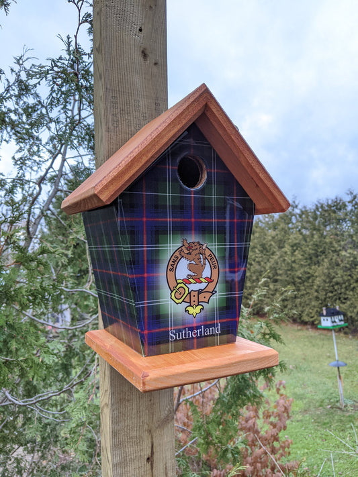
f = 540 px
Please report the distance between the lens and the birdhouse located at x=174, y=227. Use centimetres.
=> I'd say 53.9 cm.
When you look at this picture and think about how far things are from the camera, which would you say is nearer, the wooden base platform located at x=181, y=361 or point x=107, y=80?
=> Closer: the wooden base platform located at x=181, y=361
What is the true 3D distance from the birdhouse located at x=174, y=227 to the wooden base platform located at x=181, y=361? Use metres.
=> It comes to 0.131 m.
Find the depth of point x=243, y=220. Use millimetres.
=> Maybe 584 mm.
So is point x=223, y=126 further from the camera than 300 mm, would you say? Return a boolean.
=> true
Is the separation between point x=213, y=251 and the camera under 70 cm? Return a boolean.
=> true
